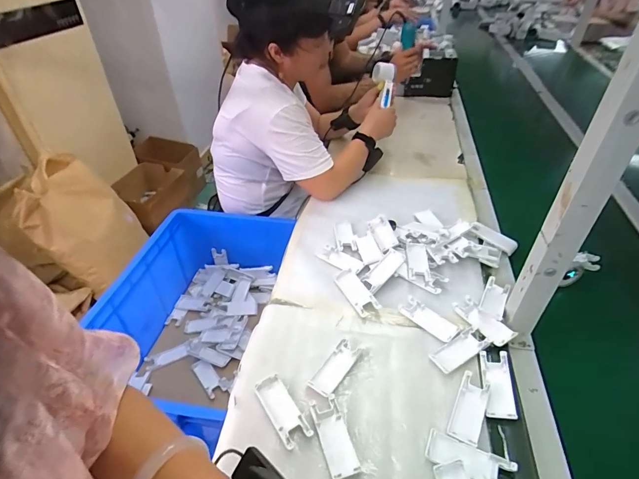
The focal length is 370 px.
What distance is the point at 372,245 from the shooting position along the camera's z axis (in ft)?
2.515

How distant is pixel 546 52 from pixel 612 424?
2.201 m

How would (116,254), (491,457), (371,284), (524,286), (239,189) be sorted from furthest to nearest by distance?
(116,254) → (239,189) → (371,284) → (524,286) → (491,457)

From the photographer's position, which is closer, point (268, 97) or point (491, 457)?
point (491, 457)

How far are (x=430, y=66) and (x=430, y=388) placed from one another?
1.234 metres

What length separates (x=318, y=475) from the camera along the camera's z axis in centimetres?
46.5

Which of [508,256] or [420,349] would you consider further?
[508,256]

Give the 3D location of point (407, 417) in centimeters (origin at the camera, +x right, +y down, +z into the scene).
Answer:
(12.1, 24.8, 51.4)

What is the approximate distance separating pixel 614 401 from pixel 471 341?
13.81 inches

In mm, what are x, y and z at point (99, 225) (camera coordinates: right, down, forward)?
(-783, -48, 1321)

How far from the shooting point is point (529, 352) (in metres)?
0.603

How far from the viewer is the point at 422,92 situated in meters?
1.458

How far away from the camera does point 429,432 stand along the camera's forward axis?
49.6 cm

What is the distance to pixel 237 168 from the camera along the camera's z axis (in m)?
0.967

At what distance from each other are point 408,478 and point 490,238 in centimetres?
51.2

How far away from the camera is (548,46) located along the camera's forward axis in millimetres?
2198

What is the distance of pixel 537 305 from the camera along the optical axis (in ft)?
1.903

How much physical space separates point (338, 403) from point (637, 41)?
54.4 centimetres

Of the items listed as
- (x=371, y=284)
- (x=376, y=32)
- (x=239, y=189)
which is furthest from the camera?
(x=376, y=32)

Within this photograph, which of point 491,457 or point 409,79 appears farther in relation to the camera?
point 409,79

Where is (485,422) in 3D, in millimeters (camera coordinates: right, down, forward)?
(228, 251, 509)

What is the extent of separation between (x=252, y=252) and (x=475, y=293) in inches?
23.40

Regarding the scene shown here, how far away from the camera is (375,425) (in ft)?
1.668
